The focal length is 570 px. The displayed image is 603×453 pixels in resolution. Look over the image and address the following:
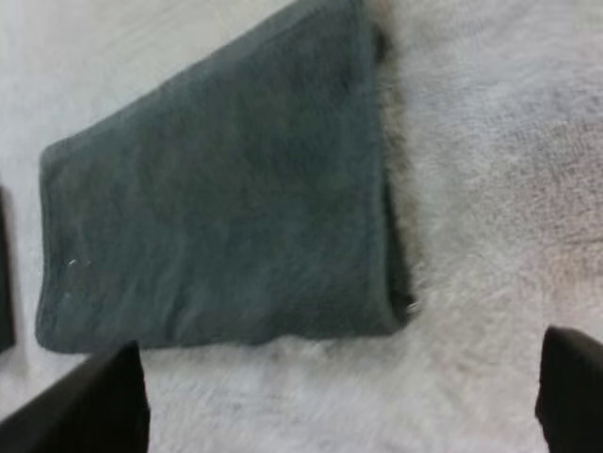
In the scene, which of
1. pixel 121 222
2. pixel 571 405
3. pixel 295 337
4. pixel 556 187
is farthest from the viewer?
pixel 121 222

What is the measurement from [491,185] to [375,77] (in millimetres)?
67

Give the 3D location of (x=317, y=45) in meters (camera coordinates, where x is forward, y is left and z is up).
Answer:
(0.251, -0.004, 0.083)

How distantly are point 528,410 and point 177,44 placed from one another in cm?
25.3

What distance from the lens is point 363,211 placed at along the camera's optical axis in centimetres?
23.6

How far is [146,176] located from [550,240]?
231mm

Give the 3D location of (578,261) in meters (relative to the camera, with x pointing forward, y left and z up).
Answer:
(0.179, -0.084, -0.008)

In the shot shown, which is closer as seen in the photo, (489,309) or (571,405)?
(571,405)

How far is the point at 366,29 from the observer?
232mm

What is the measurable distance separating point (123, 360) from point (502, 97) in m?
0.156

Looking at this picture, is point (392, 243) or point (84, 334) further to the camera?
point (84, 334)

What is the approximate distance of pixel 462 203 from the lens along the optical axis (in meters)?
0.206

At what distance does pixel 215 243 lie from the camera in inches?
11.78

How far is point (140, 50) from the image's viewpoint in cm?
34.4

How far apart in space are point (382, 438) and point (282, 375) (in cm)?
5.9

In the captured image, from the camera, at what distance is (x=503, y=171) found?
196 millimetres

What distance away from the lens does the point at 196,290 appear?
31.0cm

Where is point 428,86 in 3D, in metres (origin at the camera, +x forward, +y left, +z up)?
(0.216, -0.045, 0.056)

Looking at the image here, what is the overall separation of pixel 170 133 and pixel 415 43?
15.5 cm

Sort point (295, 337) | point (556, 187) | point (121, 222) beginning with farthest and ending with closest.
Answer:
point (121, 222) > point (295, 337) > point (556, 187)

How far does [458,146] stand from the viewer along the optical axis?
207 mm

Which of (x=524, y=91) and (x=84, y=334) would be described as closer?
(x=524, y=91)

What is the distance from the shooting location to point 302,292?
0.256 metres
